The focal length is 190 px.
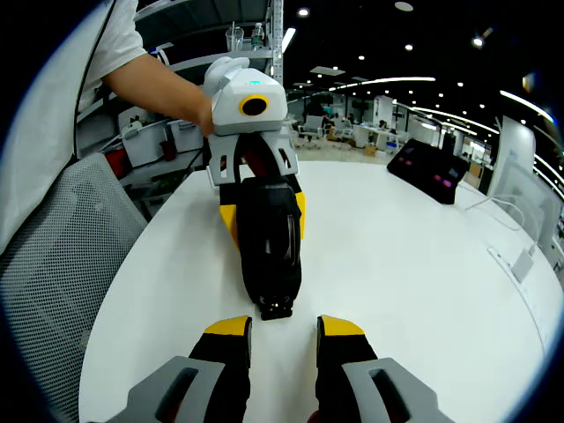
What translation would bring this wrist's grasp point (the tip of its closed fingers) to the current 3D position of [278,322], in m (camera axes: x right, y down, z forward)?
(-0.008, 0.017, 0.010)

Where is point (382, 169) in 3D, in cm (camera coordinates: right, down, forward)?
(29.8, -16.7, 49.6)

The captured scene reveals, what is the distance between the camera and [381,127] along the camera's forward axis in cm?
420.8

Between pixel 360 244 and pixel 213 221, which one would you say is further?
pixel 213 221

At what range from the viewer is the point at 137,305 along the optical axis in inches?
5.14

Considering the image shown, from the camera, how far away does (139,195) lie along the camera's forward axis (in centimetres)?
119.2

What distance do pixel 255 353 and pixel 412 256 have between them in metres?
0.207

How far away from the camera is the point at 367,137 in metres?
4.001

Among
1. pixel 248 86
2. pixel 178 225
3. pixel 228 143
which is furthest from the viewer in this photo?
pixel 178 225

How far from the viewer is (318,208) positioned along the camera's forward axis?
11.48 inches

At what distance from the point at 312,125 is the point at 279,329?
17.271ft

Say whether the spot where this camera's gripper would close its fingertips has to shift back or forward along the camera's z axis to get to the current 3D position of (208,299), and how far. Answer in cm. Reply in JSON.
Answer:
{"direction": "forward", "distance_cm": 2.5}

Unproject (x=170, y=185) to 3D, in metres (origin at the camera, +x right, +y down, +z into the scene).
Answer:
(-0.890, -0.304, 1.251)

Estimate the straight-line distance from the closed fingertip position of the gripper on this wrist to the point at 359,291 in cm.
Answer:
7.4

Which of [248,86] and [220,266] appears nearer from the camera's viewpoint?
[248,86]

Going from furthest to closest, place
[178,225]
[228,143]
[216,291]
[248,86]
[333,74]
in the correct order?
[333,74] → [178,225] → [228,143] → [216,291] → [248,86]

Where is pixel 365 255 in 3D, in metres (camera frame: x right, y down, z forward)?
(0.094, 0.036, 0.199)

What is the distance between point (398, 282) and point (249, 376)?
0.163 metres

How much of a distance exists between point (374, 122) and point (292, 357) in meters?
5.882

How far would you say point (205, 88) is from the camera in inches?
5.33

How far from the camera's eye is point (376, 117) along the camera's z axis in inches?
168.54

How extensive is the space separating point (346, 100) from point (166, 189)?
544.6 cm

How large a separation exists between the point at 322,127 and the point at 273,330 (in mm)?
5376

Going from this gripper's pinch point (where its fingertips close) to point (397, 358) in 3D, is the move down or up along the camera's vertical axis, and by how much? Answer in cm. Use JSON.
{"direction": "down", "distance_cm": 4.1}

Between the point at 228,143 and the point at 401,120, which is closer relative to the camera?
the point at 228,143

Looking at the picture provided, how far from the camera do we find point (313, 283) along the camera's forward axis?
0.556 ft

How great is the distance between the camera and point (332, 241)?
22.2 cm
